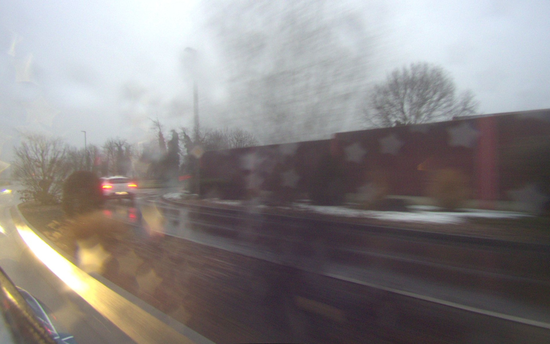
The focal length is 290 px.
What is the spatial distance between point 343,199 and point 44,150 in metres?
15.8

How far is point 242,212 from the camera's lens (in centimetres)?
1100

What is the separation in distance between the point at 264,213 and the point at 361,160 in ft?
27.6

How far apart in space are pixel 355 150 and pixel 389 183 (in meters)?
0.39

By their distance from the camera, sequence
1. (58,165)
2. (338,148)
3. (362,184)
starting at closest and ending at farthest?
(338,148) < (362,184) < (58,165)

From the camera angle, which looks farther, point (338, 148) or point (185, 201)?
point (185, 201)

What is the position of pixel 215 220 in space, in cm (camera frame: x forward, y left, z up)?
(1564, 302, -260)

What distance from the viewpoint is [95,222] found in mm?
8430

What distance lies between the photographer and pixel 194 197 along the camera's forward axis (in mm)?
17249

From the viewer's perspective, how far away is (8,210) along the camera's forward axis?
13848 mm

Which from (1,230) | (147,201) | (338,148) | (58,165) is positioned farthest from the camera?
(147,201)

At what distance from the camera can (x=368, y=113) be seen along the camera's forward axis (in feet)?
8.68

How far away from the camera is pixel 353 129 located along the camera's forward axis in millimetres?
2334

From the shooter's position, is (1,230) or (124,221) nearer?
(1,230)

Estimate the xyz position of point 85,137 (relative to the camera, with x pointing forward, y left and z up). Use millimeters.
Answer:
(41357, 26790, 4750)

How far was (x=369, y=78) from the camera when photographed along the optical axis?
214cm

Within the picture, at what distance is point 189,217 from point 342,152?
1892 centimetres

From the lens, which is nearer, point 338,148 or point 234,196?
point 338,148

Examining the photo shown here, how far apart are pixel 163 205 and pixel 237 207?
5345mm

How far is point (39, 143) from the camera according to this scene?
43.9 feet

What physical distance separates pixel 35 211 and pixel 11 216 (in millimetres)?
890

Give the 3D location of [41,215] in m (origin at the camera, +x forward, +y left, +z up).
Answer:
(10.65, 8.56, -1.61)

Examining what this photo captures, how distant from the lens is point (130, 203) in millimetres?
15798
